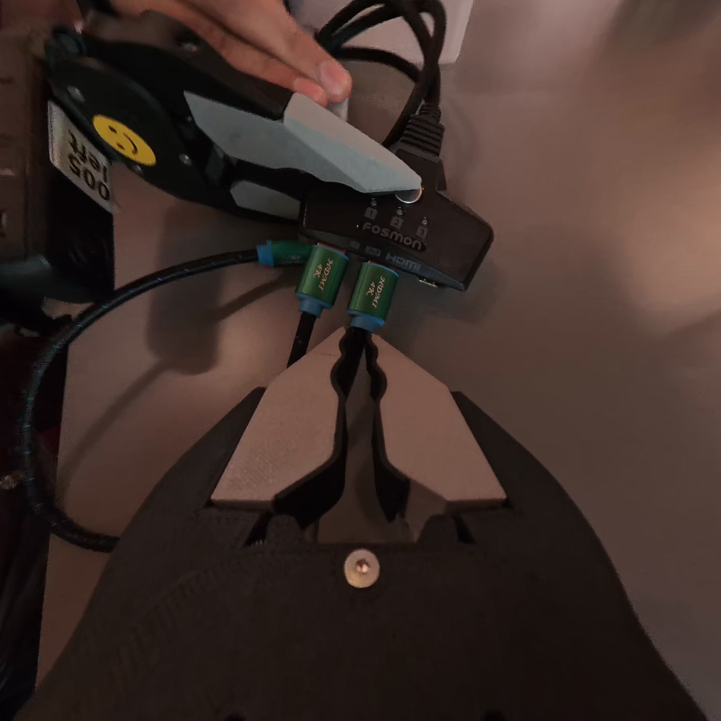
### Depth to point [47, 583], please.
Somewhere near 5.8 inches.

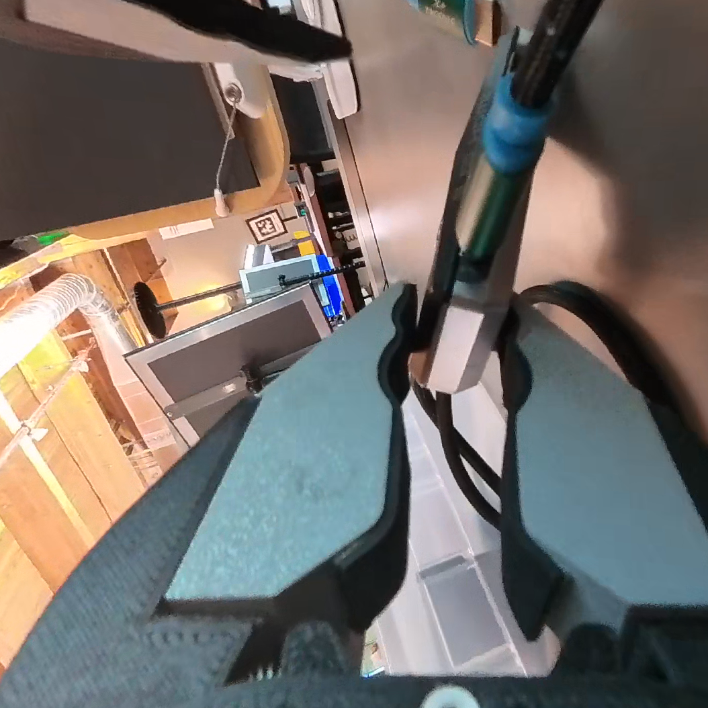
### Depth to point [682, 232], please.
Somewhere near 4.4 inches.

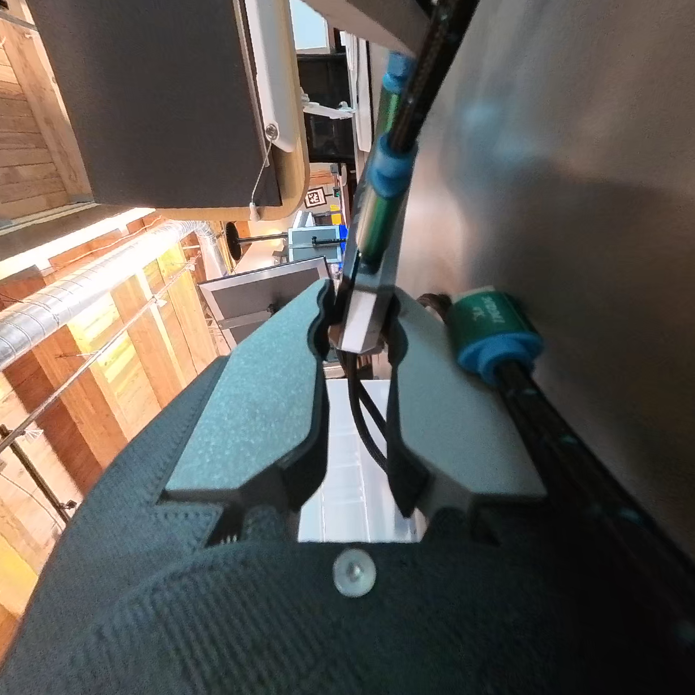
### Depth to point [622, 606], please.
Somewhere near 2.0 inches.

